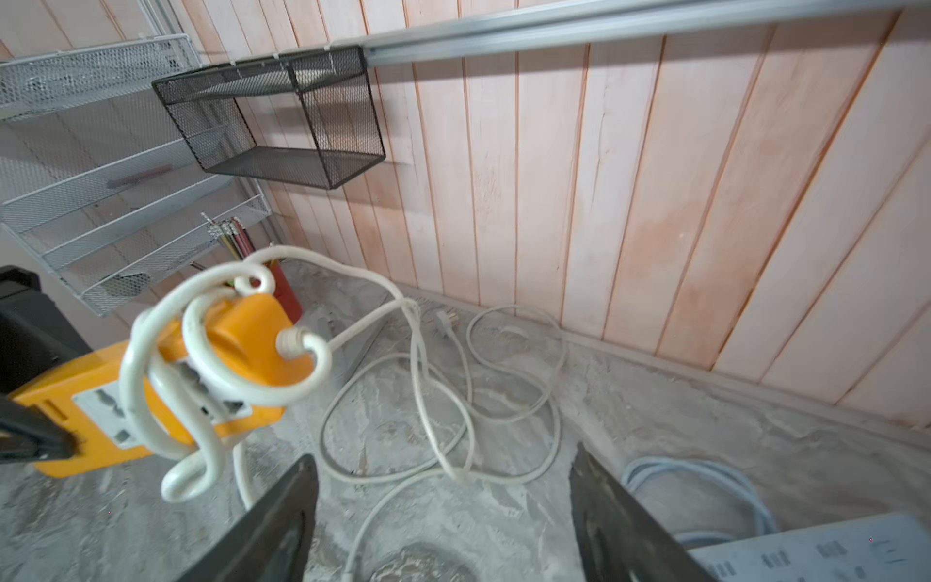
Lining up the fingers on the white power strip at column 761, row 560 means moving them 24.8 cm to the right and 20.8 cm down.
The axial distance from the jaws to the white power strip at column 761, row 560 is 8.0 cm.
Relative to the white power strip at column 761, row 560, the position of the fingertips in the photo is higher.
